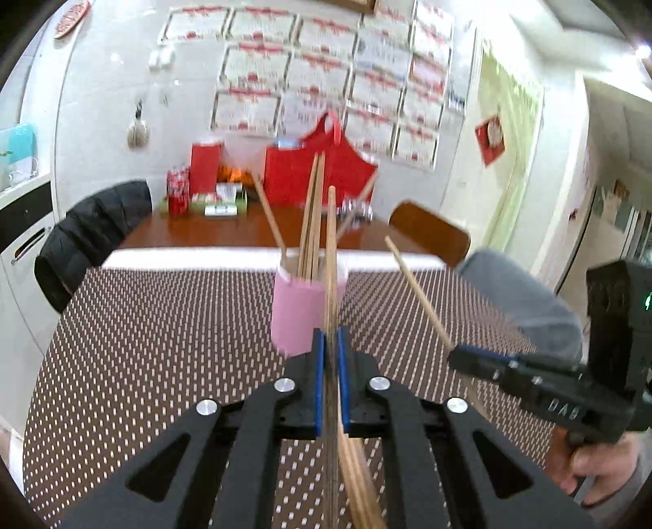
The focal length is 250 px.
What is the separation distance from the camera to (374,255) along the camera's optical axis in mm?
604

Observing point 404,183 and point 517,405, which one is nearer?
point 517,405

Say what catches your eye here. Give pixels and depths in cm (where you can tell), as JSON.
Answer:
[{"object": "black jacket", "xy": [89, 232]}, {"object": "grey seat", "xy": [518, 301], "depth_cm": 52.2}, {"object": "red bag", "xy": [329, 171], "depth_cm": 83.9}, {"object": "wooden chopstick", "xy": [332, 243], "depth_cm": 15.3}, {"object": "pink cup", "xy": [297, 318], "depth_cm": 26.5}, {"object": "brown dotted tablecloth", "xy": [162, 346], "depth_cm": 25.3}]

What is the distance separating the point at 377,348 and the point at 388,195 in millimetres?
1020

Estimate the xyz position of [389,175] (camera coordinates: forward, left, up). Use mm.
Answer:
(1145, -304, 472)

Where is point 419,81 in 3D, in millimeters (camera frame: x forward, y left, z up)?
(909, -451, 936)

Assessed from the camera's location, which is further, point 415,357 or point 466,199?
point 466,199

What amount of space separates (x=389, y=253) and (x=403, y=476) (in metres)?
0.623

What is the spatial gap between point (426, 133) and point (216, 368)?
1322 millimetres

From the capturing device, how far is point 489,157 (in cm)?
140.7

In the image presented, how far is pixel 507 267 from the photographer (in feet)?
1.880

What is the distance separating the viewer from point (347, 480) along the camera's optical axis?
0.553ft

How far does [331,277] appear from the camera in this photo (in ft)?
0.470

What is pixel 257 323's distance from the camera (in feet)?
1.095

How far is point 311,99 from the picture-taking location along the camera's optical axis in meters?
0.847

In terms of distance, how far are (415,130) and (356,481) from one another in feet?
4.328

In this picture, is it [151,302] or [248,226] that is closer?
[151,302]

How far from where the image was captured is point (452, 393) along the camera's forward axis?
0.901 ft
